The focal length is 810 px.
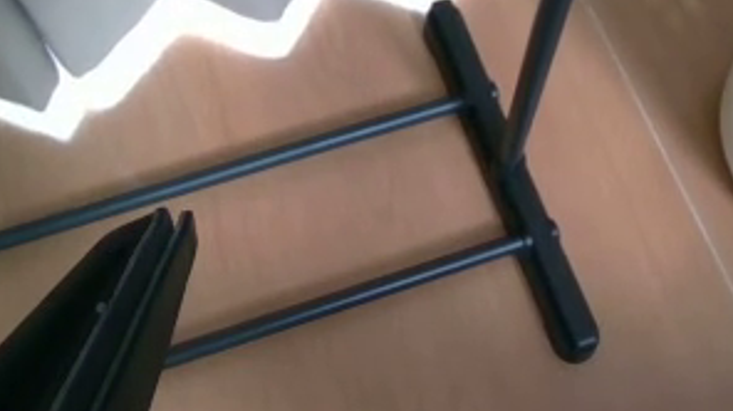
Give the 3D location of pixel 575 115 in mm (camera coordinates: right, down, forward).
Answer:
(225, -96, 865)

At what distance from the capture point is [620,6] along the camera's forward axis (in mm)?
925

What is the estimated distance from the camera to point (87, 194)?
841 mm

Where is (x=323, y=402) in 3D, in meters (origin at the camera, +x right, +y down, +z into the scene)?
(-0.038, 0.181, 0.743)

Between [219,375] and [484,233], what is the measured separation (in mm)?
288

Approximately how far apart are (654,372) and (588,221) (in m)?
0.164

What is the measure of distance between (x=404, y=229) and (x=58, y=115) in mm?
380

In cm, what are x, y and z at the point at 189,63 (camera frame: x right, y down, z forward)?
(-18.7, -15.2, 90.4)

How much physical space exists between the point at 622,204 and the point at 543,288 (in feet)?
0.443

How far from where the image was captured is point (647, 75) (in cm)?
88.3

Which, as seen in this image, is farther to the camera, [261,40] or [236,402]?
[261,40]

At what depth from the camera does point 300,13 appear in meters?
0.920

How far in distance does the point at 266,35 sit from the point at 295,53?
0.124 ft

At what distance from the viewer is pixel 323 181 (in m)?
0.837

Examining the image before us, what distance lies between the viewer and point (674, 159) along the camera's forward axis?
0.836 metres

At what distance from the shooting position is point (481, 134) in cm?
83.0

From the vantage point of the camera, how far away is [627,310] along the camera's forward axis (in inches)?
30.21

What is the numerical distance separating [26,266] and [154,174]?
151 mm

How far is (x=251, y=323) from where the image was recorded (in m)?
0.763
